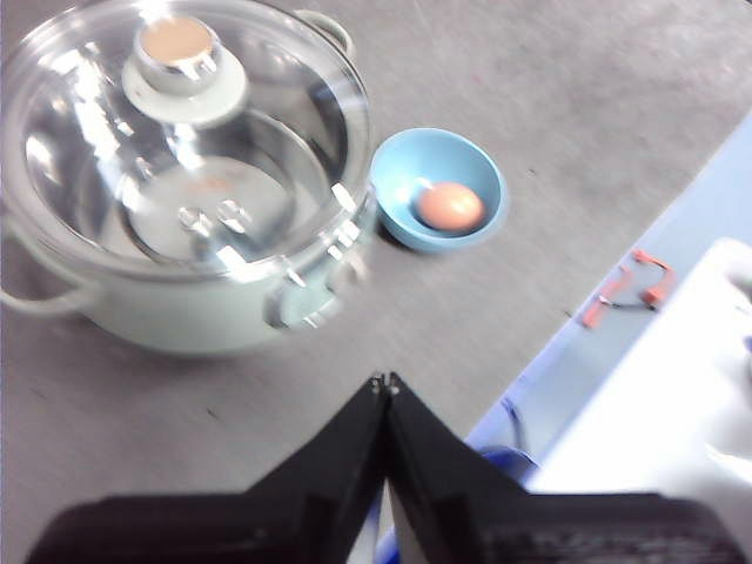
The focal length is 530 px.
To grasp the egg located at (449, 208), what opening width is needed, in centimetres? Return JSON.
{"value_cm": 6.2}
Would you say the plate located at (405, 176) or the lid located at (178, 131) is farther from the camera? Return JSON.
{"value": "plate"}
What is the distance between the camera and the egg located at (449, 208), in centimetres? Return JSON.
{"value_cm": 47.4}
